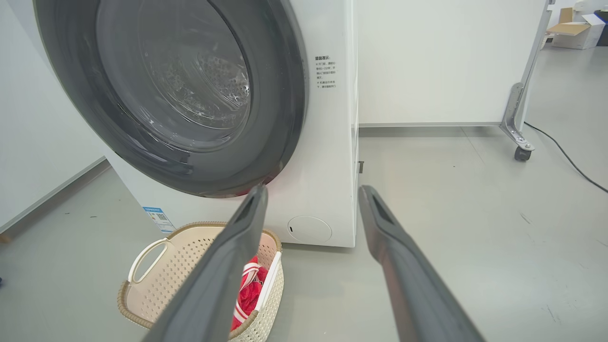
Query: From this vantage point, how far off is the surface at (473, 66) in mm?
Result: Depth: 728 mm.
Query: In terms of distance from the camera, by what margin does the surface at (520, 252) exceed the surface at (90, 23) in mm?
Result: About 154 mm further away.
Query: Can you measure the surface at (74, 283) to the surface at (520, 252) in mm?
Result: ~1094 mm
Query: In terms of distance from the camera, by what margin does the surface at (51, 100) exceed the surface at (275, 152) in mm?
Result: Something like 475 mm.
